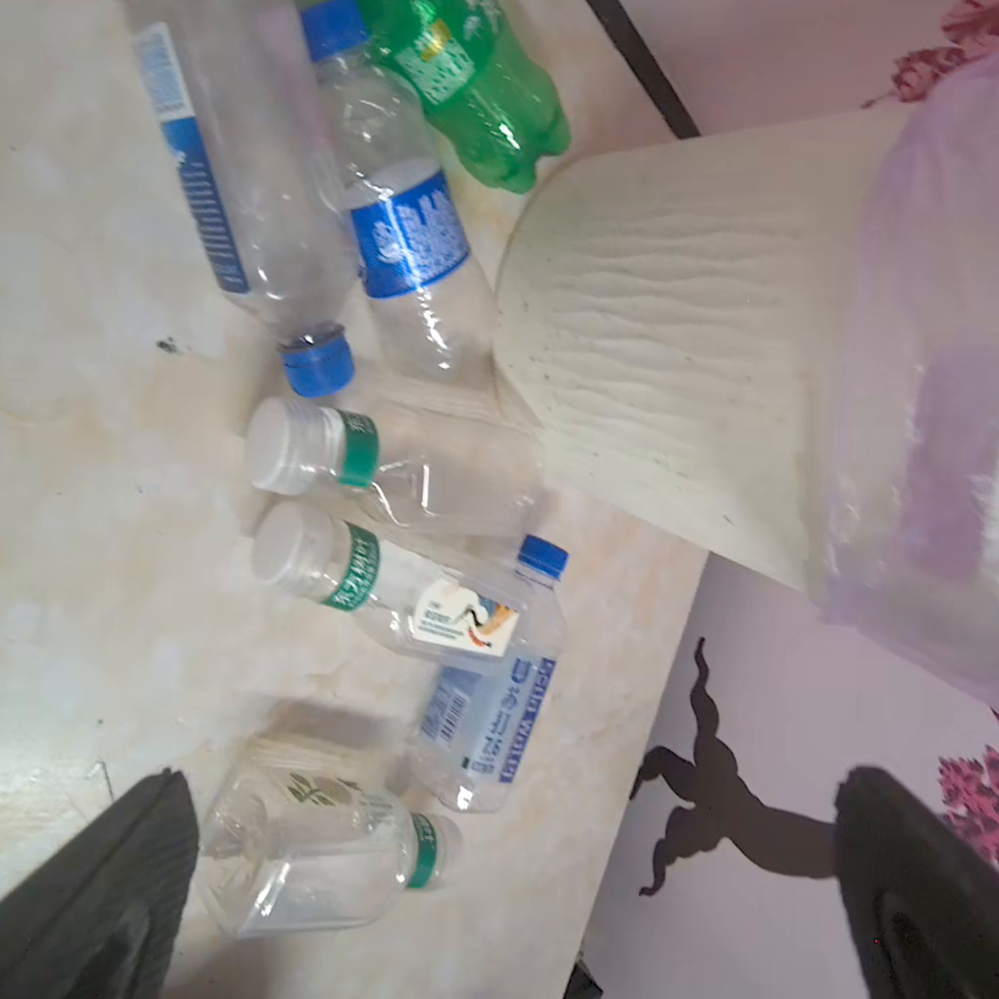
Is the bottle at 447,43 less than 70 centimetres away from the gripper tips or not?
Yes.
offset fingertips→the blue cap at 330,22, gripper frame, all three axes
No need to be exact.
Shift 7 centimetres to the left, 10 centimetres up and 26 centimetres forward.
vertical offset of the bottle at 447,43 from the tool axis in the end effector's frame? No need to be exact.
For the arm to point straight at the bottle at 447,43, its up/down shift in the end effector's frame is 9 centimetres up.
